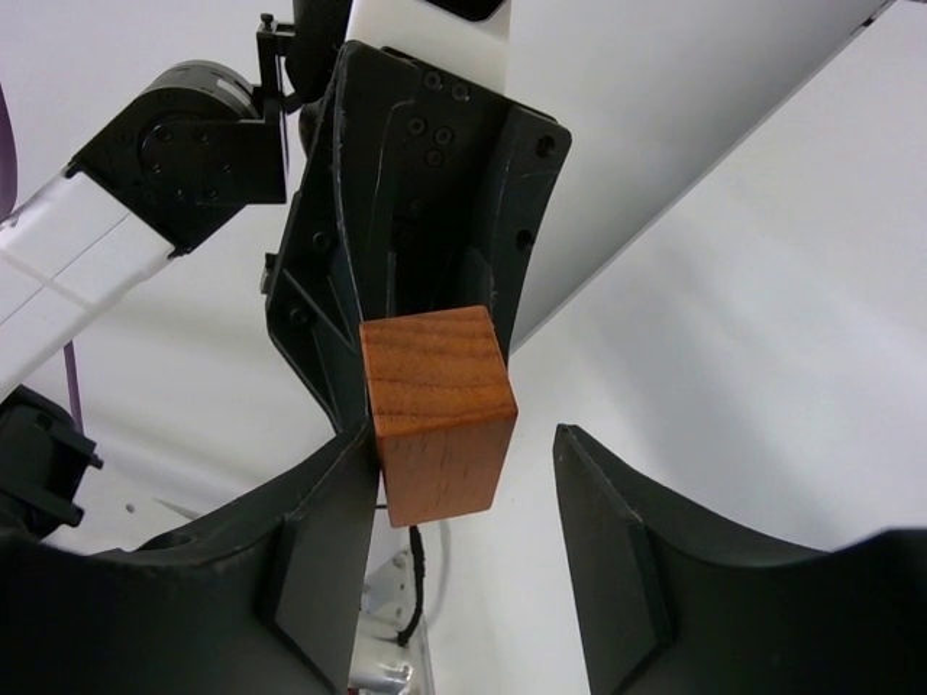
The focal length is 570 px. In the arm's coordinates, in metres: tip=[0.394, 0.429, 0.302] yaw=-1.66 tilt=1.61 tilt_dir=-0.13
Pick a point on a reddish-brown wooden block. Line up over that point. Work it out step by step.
Reddish-brown wooden block: pixel (442, 401)
Where the gripper would land: (854, 672)
Offset right in the image ≈ 0.018 m (measured in the arm's xy plane; from this camera angle, the point appears left of the landing spot)
Offset up in the image ≈ -0.012 m (measured in the arm's xy plane; from this camera angle, the point appears above the landing spot)
Image right, in the arm's axes = (cos(yaw), sin(yaw)) = (cos(-1.66), sin(-1.66)) = (-0.089, -0.996)
Image up, in the arm's axes = (-sin(yaw), cos(yaw)) = (0.996, -0.089)
Move = offset right * image right + offset up * image up = 0.018 * (-0.089, -0.996) + (-0.012) * (0.996, -0.089) = (-0.014, -0.017) m
Goal = tip + move = (0.394, 0.429) + (-0.014, -0.017) = (0.380, 0.412) m
Length of the move = sqrt((-0.014)^2 + (-0.017)^2) = 0.022 m
Lined up to begin with (within 0.02 m)? 0.022 >= 0.02, so no
